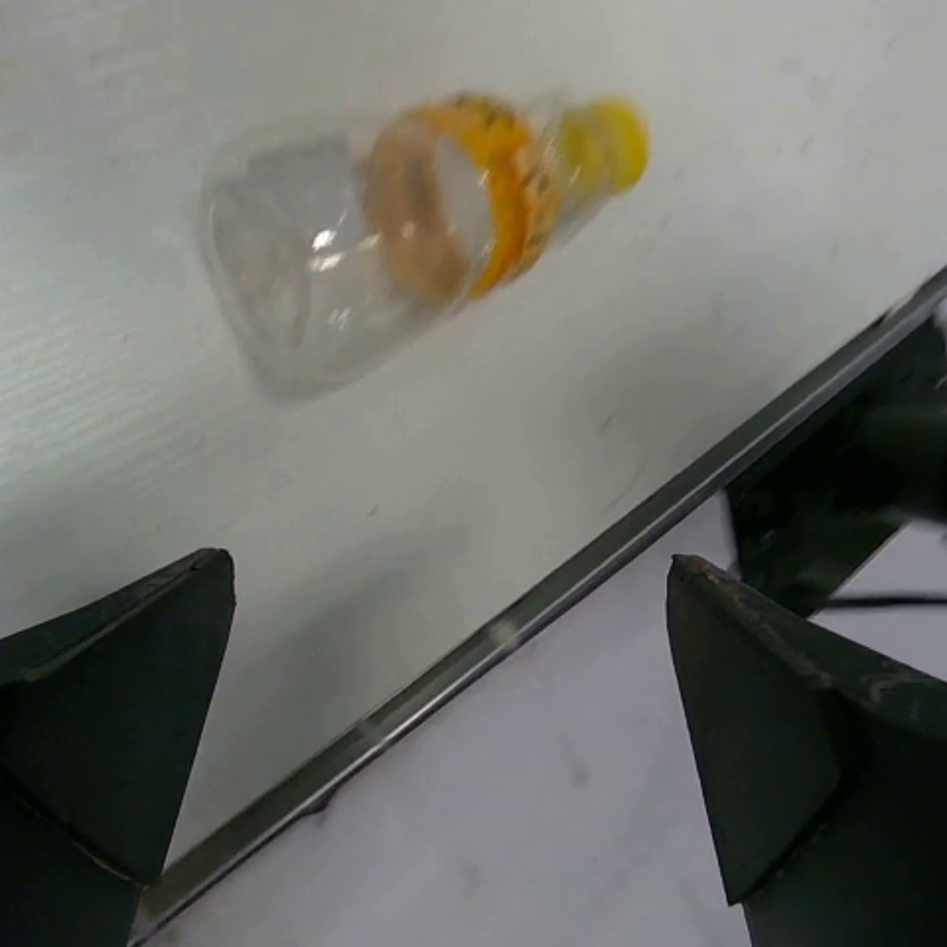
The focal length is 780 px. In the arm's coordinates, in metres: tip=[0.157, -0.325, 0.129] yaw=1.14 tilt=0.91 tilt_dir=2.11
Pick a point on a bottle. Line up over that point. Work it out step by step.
Bottle: pixel (352, 235)
Going straight down, the gripper lands at: (241, 482)
Offset right in the image: about 0.038 m
Offset up in the image: about 0.077 m
Image right, in the arm's axes = (cos(yaw), sin(yaw)) = (cos(1.14), sin(1.14)) = (0.418, 0.909)
Image up, in the arm's axes = (-sin(yaw), cos(yaw)) = (-0.909, 0.418)
Move = offset right * image right + offset up * image up = 0.038 * (0.418, 0.909) + 0.077 * (-0.909, 0.418) = (-0.054, 0.067) m
Target = tip + move = (0.157, -0.325) + (-0.054, 0.067) = (0.103, -0.258) m
Distance to move = sqrt((-0.054)^2 + 0.067^2) = 0.086 m
Lined up before moving (within 0.02 m)? 0.086 >= 0.02, so no
